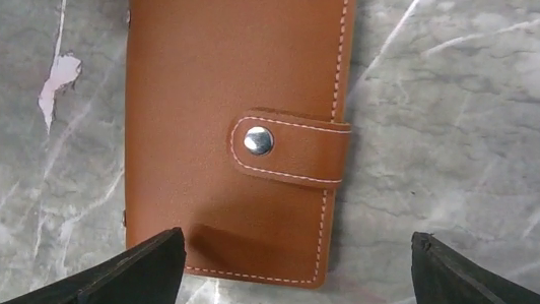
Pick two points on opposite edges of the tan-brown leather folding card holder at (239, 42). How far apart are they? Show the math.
Real size ≈ 8.2 cm
Edge pixels: (124, 124), (350, 132)
Size in pixels = √((350 − 124)² + (132 − 124)²) = 226 px
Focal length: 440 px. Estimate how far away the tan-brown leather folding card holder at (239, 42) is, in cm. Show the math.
Depth = focal length × real size / size in pixels = 440 × 8.2 / 226 = 16.0 cm
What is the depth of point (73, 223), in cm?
18.8
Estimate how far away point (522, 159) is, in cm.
14.8
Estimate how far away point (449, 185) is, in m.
0.15
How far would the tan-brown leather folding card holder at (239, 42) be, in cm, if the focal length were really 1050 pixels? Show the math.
Depth = focal length × real size / size in pixels = 1050 × 8.2 / 226 = 38.1 cm
